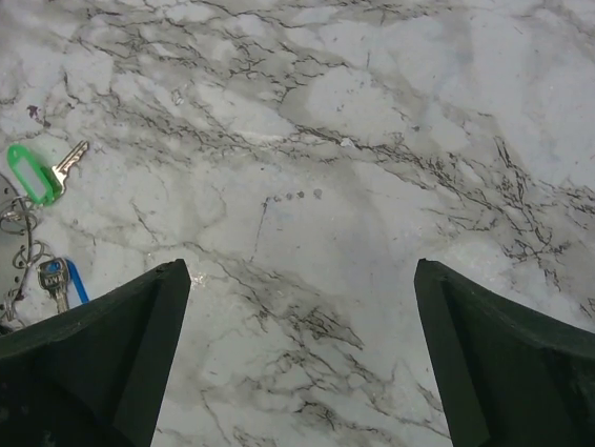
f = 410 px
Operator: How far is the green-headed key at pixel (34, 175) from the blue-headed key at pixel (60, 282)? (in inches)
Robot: 3.2 in
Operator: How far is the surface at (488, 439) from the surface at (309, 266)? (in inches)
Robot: 7.3 in
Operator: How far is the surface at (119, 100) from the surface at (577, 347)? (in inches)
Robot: 12.2 in
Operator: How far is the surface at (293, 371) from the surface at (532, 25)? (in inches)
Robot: 10.5 in
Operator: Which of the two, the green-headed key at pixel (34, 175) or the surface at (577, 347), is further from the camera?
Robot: the green-headed key at pixel (34, 175)
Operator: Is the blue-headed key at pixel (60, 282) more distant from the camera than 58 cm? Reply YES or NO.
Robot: NO
